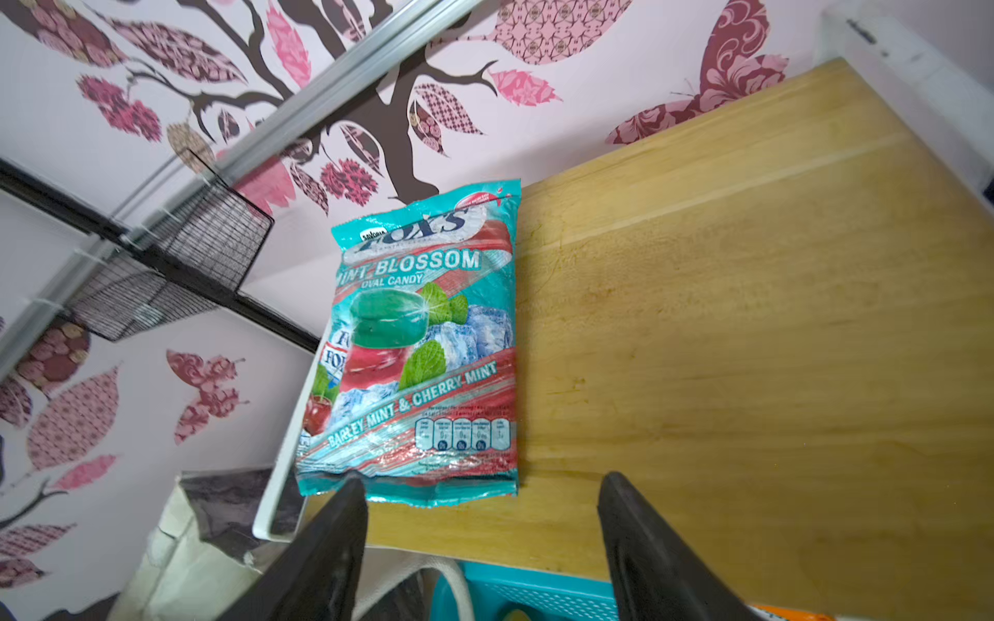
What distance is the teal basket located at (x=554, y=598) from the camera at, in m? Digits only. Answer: 0.327
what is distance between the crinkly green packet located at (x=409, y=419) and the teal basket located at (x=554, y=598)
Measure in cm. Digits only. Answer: 29.2
